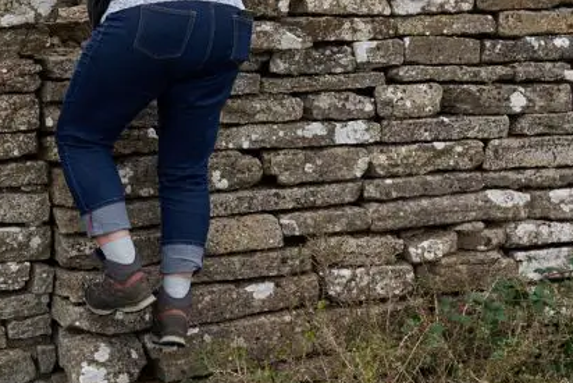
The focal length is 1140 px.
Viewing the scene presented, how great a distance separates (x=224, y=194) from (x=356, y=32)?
0.96 meters

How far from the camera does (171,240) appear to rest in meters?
4.72

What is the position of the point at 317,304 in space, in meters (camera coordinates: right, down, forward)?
(0.14, 0.51, 5.28)

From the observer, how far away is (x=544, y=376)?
510 centimetres

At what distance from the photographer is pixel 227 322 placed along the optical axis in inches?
204

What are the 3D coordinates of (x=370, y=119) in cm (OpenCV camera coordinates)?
(39, -34, 537)

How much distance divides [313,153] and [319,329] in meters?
0.79

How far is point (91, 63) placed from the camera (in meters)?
4.39

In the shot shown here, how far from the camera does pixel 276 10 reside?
5062 millimetres

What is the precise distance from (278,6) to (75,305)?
1577mm

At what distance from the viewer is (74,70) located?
4.55m

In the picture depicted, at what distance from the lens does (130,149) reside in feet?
16.0

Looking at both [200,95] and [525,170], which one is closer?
[200,95]

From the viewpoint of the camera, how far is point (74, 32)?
489 centimetres

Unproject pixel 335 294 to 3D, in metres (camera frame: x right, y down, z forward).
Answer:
(0.22, 0.47, 5.37)

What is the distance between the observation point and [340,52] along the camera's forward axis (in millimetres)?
5247

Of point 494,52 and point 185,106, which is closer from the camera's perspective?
point 185,106

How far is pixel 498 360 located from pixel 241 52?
1726mm

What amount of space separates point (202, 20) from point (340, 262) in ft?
4.90

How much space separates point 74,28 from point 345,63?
126cm

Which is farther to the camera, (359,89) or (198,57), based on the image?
(359,89)
